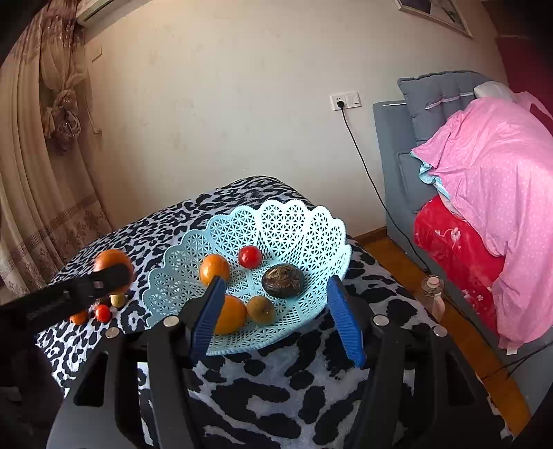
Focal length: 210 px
Could you estimate how far the small bottle at pixel (429, 295) is from the camera? I need it in cm.
66.1 cm.
Give me the range from the camera to the tomato at pixel (250, 256). I need it in cm.
25.3 cm.
How wide do my fingers need to spread to hold the tomato at pixel (250, 256)? I need it in cm.
3.0 cm.
Give me the width of the dark brown fruit at pixel (283, 279), please. I need it in cm.
4.2 cm.
